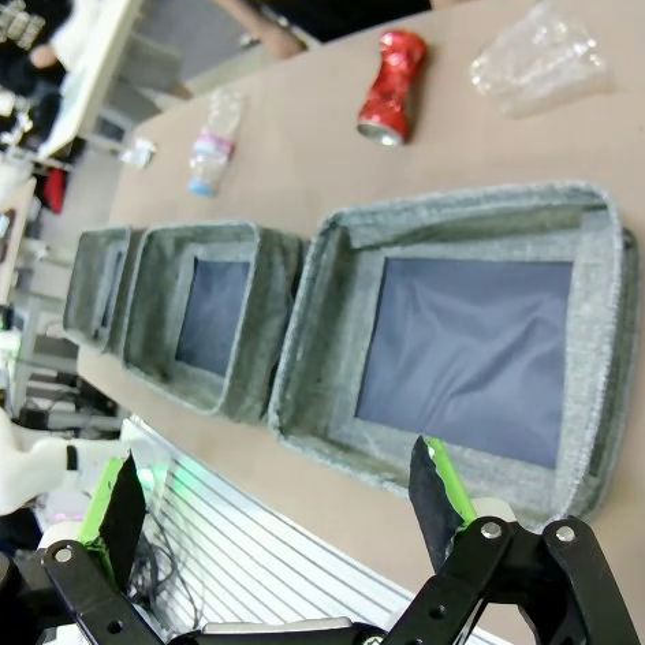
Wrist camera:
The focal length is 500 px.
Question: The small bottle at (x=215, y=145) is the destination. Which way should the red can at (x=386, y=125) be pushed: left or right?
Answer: Left.

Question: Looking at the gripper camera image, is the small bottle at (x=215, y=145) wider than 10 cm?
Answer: Nope.

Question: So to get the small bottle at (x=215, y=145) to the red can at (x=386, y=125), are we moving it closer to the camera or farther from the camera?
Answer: Closer.

